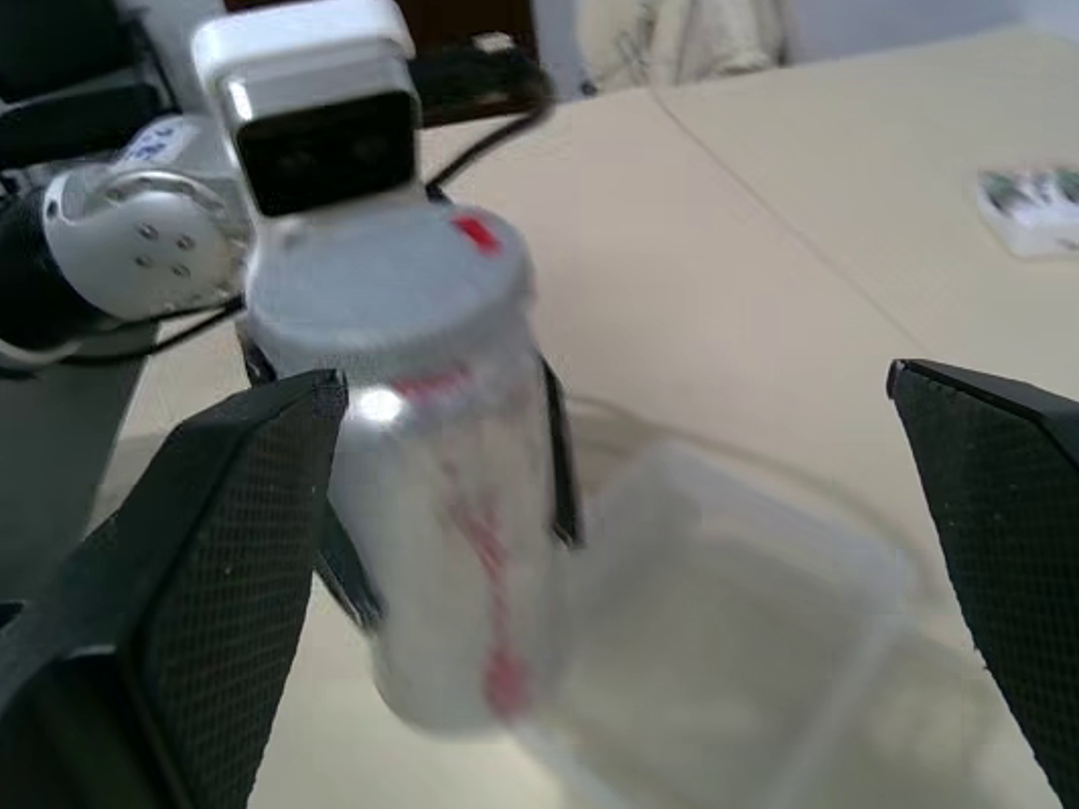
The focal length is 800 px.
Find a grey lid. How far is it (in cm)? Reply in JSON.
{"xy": [384, 292], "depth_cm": 13.8}
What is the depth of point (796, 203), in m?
0.54
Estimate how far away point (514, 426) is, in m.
0.14
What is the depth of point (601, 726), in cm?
25.7
